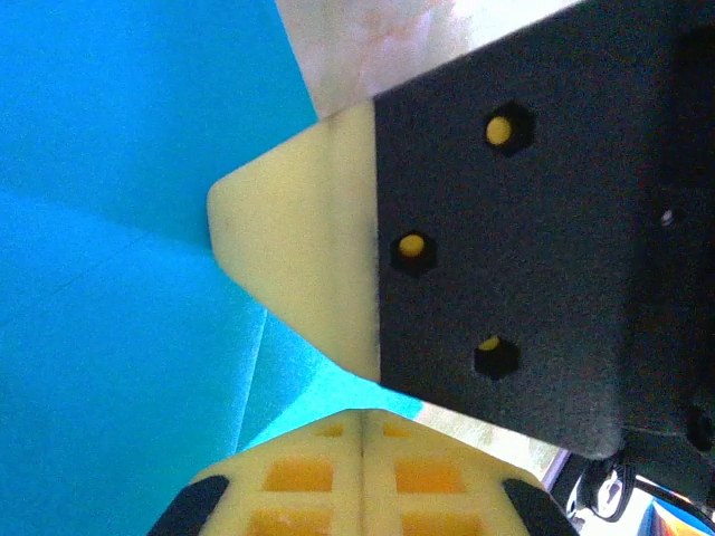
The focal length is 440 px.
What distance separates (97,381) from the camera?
72 mm

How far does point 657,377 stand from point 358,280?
0.043 meters

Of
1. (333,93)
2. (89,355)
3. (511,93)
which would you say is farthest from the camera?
(333,93)

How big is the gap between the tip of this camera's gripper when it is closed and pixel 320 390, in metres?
0.018

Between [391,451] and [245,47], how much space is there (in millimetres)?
75

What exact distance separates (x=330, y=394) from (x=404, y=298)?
0.066 m

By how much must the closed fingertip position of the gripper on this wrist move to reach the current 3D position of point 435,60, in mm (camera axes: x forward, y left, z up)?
(20, -19, 84)

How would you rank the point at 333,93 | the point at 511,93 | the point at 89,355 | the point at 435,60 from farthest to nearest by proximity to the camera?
the point at 435,60 → the point at 333,93 → the point at 89,355 → the point at 511,93

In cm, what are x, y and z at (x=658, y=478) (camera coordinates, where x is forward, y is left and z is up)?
(28.5, -19.8, -13.8)

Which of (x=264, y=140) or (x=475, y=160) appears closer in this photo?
(x=475, y=160)

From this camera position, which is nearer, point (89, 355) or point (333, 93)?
point (89, 355)

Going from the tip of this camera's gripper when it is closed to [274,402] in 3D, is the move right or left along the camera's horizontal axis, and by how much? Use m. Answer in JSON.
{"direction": "left", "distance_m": 0.020}

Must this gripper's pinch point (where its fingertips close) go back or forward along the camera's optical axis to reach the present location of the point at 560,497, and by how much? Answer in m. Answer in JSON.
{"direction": "forward", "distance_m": 0.170}

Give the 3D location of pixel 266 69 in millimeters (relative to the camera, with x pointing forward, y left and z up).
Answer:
(82, 17, 37)

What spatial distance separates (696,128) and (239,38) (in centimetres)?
7.0

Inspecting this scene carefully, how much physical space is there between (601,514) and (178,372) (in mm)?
323

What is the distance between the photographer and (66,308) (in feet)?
0.219

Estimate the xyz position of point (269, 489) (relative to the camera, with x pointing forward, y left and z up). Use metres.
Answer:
(0.065, 0.013, -0.033)

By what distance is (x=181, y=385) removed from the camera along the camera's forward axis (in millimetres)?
83

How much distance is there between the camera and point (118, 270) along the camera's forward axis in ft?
0.233

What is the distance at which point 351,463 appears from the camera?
0.223ft

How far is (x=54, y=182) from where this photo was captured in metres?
0.062

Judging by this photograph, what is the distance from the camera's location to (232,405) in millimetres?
92

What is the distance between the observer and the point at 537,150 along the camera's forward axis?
0.157 feet

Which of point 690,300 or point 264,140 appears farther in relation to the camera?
point 264,140

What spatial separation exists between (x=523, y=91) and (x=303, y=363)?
77mm

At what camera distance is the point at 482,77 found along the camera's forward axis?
0.154 feet
